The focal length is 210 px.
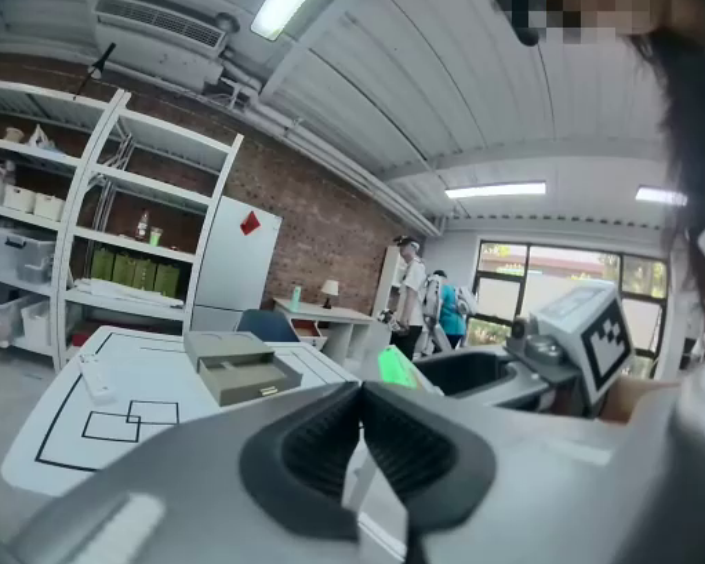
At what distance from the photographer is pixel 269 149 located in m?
2.033

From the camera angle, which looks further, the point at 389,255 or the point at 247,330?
the point at 389,255

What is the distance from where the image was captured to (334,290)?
2.634 metres

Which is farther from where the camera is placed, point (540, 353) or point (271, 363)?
point (271, 363)

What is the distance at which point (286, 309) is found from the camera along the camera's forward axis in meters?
2.057

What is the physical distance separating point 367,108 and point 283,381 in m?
2.422

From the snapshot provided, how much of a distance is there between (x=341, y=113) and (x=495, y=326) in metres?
4.082

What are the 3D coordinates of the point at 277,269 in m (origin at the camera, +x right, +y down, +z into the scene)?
(-0.871, -0.144, 2.356)

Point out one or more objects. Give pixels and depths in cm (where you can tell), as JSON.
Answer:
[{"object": "package", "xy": [395, 367]}, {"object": "counter", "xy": [192, 390], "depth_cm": 36.9}, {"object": "container", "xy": [237, 370], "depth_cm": 52.4}]

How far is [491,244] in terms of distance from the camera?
3534 mm

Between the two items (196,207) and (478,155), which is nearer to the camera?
(196,207)

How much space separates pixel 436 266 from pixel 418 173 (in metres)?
2.184

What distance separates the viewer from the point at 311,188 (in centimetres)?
246.1

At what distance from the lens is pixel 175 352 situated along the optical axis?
49.0cm

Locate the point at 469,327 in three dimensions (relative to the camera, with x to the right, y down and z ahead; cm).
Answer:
(226.5, 88.8, 367.6)

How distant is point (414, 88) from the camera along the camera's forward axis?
4.566 feet

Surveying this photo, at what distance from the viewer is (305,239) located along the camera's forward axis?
2.534 m

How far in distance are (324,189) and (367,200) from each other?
0.789 m
